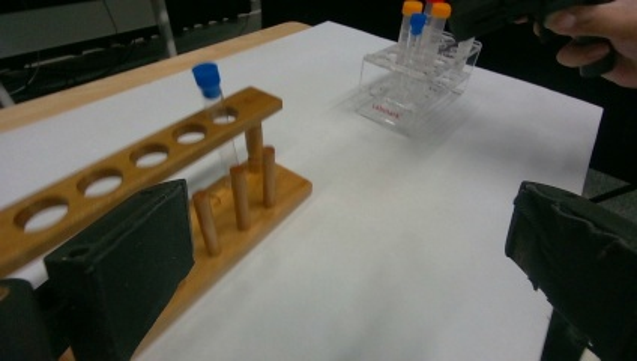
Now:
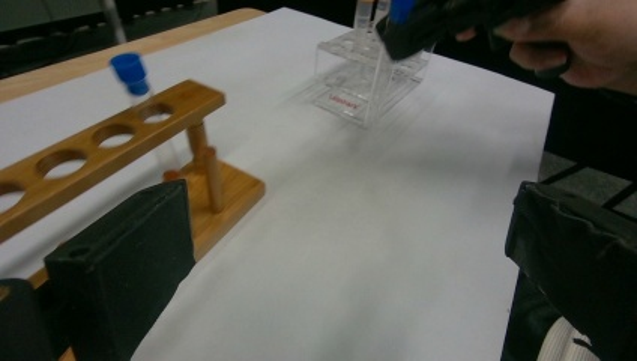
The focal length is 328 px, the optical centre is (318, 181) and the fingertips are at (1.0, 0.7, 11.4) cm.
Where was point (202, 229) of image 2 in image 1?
[254, 222]
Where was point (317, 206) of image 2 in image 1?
[360, 207]
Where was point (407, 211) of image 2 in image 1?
[446, 215]
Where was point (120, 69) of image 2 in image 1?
[199, 76]
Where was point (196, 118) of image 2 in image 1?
[257, 120]
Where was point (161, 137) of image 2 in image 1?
[226, 137]
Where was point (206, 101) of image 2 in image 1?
[266, 106]
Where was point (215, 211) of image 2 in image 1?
[268, 206]
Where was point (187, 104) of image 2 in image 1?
[250, 108]
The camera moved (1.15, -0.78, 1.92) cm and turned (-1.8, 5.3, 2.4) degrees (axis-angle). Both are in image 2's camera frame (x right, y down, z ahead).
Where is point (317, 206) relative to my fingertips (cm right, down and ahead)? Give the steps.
Same point in image 1: (360, 207)
Lens distortion: small
Corrected for the turn = (360, 207) rotated by (1.8, -5.3, -2.4) degrees = (330, 195)
Shift in x = 330 − 317 = 13 px
Pixels from centre = 330 − 318 = 12 px
Depth = (focal length × move right − pixels from centre × move ahead) ÷ shift = (328 × 1.15 − 12 × 1.92) ÷ 13 = (377.2 − 23.04) ÷ 13 = 354.16 ÷ 13 = 27.2 cm
Right of the camera = (x − centre x) × depth ÷ focal length = (317 − 318) × 27.2 ÷ 328 = -0.1 cm
Down from the camera = (y − centre y) × depth ÷ focal length = (206 − 181) × 27.2 ÷ 328 = 2.1 cm
From the fingertips = (right, down, depth) − fingertips = (-0.1, 2.1, 27.2) − (1.0, 0.7, 11.4) = (-1.1, 1.4, 15.8) cm
Would closing now pinch that exact spot? no
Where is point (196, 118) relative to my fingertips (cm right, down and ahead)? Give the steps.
Same point in image 1: (257, 120)
Lens distortion: small
Corrected for the turn = (257, 120) rotated by (1.8, -5.3, -2.4) degrees = (222, 111)
Shift in x = 222 − 196 = 26 px
Pixels from centre = 222 − 318 = -96 px
Depth = (focal length × move right − pixels from centre × move ahead) ÷ shift = (328 × 1.15 − (-96) × 1.92) ÷ 26 = (377.2 − (-184.32)) ÷ 26 = 561.52 ÷ 26 = 21.6 cm
Right of the camera = (x − centre x) × depth ÷ focal length = (196 − 318) × 21.6 ÷ 328 = -8.0 cm
Down from the camera = (y − centre y) × depth ÷ focal length = (118 − 181) × 21.6 ÷ 328 = -4.1 cm
From the fingertips = (right, down, depth) − fingertips = (-8.0, -4.1, 21.6) − (1.0, 0.7, 11.4) = (-9.0, -4.8, 10.2) cm
Would closing now pinch that exact spot? no
